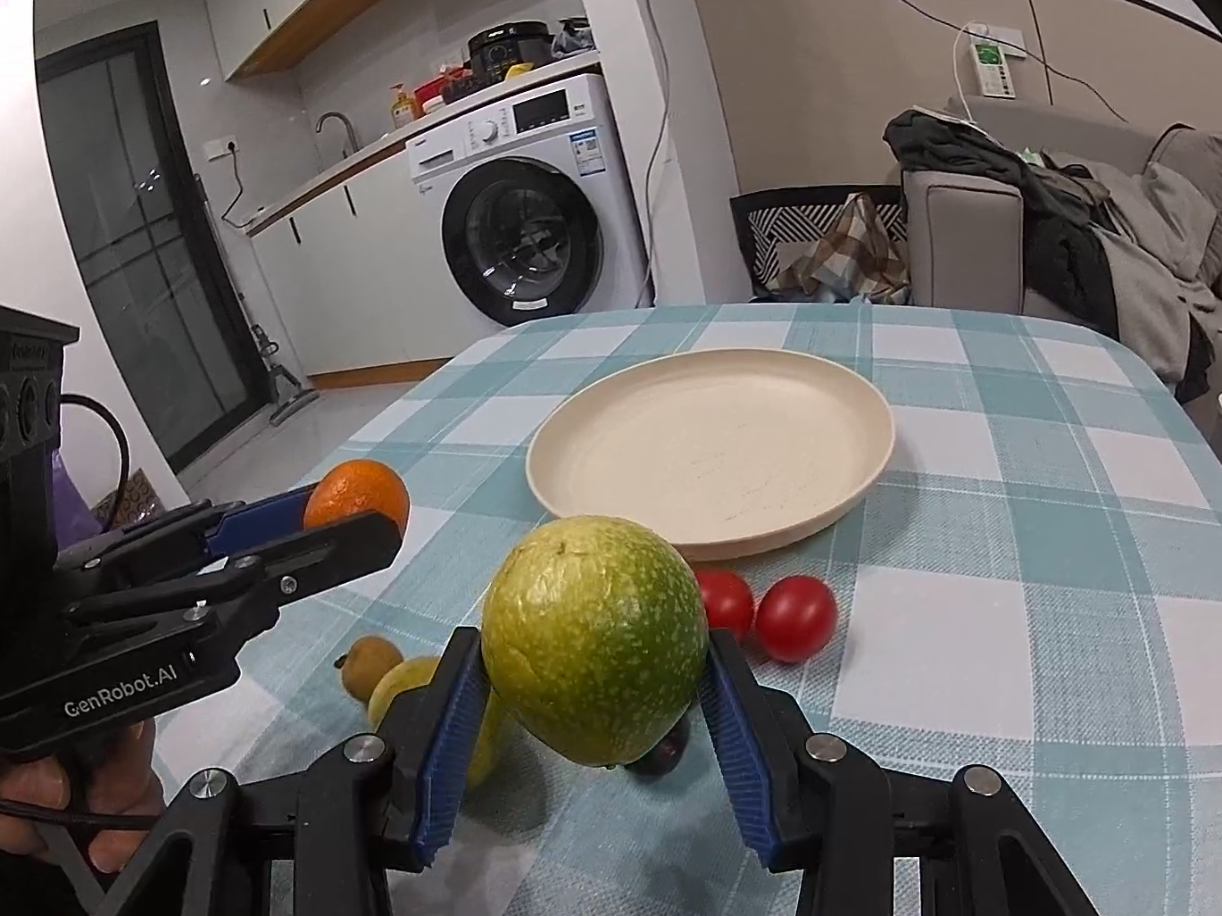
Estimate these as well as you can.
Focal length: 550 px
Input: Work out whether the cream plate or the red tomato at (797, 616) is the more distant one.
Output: cream plate
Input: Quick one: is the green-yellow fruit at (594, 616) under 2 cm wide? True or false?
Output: false
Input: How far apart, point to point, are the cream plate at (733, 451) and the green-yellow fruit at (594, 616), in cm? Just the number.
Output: 21.9
